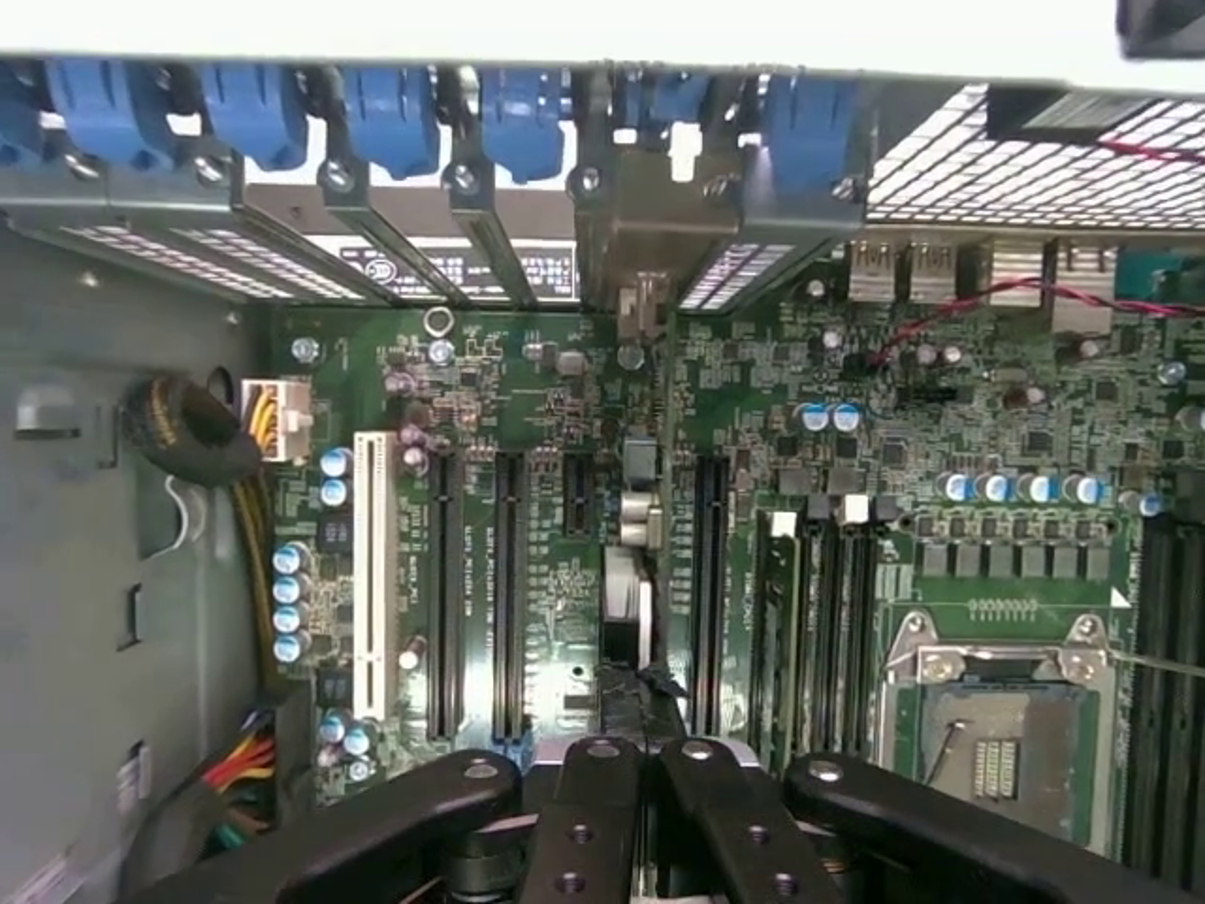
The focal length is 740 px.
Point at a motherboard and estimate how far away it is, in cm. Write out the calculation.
Pixel: (868, 532)
Endpoints: (277, 506), (1139, 562)
Span in pixels = √((1139 − 277)² + (562 − 506)²) = 864 px
Actual span ≈ 27.3 cm
Distance = focal length × actual span ÷ span in pixels = 740 × 27.3 ÷ 864 = 23.4 cm
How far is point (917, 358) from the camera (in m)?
0.22
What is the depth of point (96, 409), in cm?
15.9
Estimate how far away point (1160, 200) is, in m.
0.17
